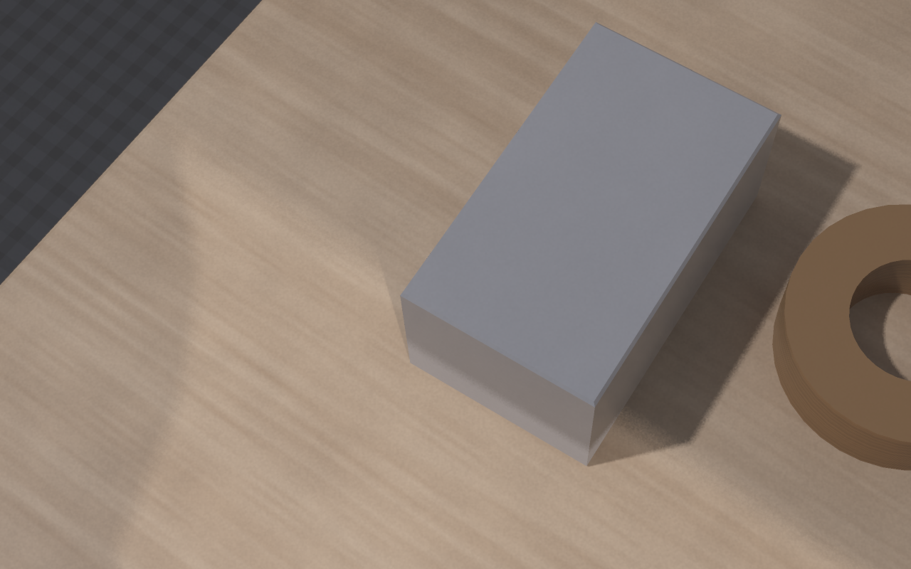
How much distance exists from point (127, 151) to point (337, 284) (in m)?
0.071

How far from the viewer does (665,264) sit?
35.3cm

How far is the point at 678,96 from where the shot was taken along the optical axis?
1.220ft

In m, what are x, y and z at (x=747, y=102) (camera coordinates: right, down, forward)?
(0.070, -0.044, 0.370)

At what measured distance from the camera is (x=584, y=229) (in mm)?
357

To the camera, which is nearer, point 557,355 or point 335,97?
point 557,355

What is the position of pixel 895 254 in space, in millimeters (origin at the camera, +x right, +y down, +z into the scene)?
(107, -7, 377)

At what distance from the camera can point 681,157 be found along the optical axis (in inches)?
14.35

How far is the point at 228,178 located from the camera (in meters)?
0.414

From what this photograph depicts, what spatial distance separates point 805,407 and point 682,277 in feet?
0.155

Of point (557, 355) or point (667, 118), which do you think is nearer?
point (557, 355)

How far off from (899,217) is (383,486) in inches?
5.62

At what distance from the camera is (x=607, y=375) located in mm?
342

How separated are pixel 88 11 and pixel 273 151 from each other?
104.5 centimetres

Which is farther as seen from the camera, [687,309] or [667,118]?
[687,309]

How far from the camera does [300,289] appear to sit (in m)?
0.399

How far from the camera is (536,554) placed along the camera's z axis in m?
0.368
